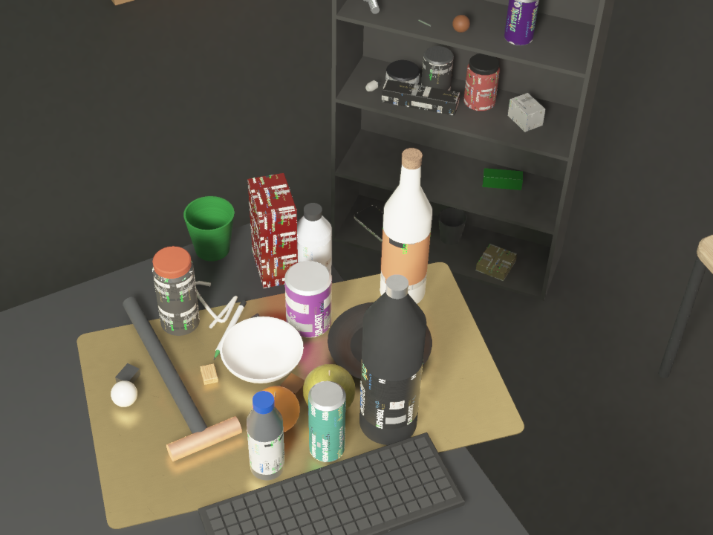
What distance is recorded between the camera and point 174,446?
1705 millimetres

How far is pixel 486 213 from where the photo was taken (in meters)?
2.971

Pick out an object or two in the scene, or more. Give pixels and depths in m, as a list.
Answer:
- hammer [179,392]: 1.774 m

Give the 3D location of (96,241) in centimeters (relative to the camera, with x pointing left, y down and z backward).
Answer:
(72.0, -7.1, -323.2)

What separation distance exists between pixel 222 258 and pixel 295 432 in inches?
15.37

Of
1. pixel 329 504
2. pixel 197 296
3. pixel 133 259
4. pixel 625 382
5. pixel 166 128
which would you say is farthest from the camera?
pixel 166 128

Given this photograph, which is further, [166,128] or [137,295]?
[166,128]

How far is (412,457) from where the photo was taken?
1.711m

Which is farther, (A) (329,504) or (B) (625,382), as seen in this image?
(B) (625,382)

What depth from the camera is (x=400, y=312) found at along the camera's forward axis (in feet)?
5.127

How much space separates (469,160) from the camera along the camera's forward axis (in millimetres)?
3109

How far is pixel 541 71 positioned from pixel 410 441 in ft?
4.542

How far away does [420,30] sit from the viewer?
2.678 metres

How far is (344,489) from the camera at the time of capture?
1.672 m

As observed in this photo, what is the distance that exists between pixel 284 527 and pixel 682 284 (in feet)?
6.069

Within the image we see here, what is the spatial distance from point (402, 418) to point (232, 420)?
0.256 metres

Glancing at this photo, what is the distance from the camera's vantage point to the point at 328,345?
1857 millimetres

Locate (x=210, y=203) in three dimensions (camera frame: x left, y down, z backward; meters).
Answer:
(0.250, -0.110, -1.996)
